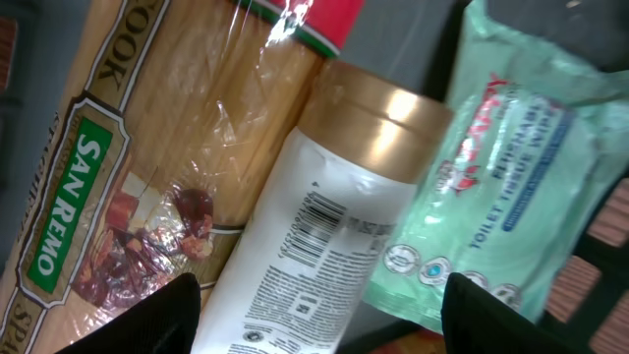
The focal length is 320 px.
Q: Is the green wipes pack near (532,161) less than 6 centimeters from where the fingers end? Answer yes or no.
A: no
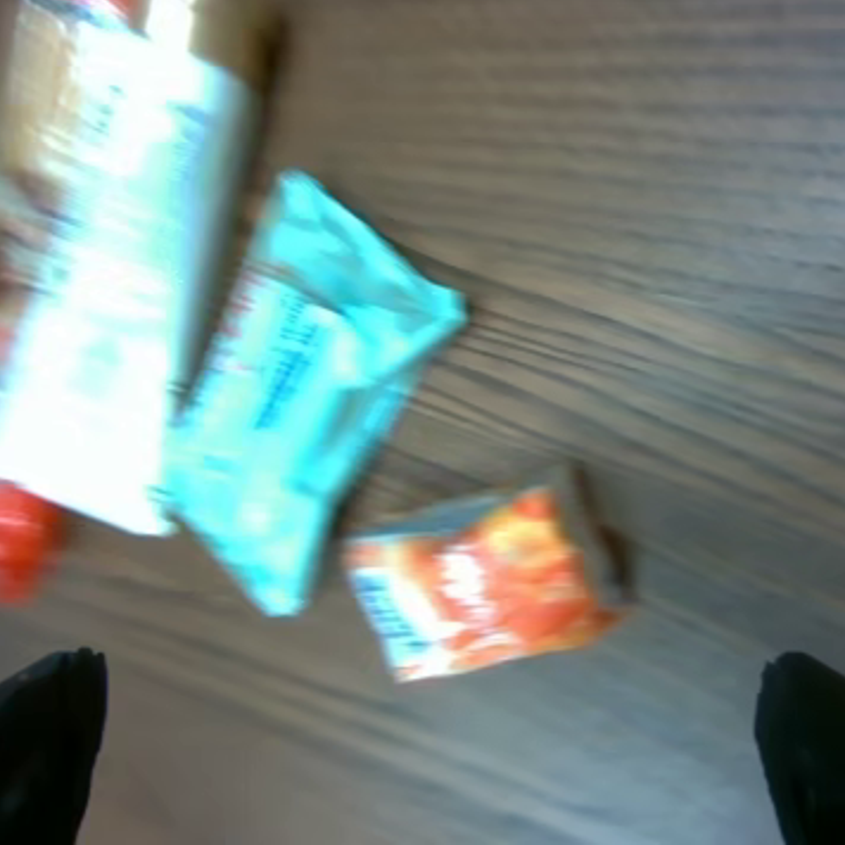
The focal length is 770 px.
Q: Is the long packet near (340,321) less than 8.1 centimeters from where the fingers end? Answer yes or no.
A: no
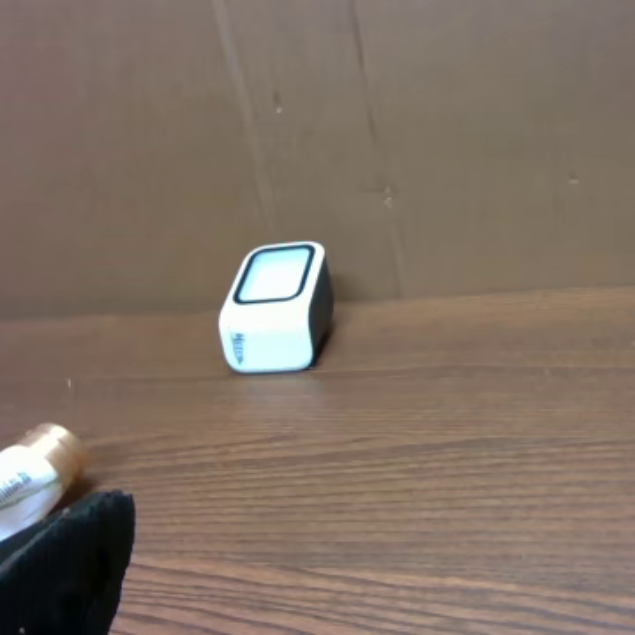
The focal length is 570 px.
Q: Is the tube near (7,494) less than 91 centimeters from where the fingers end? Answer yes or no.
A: yes
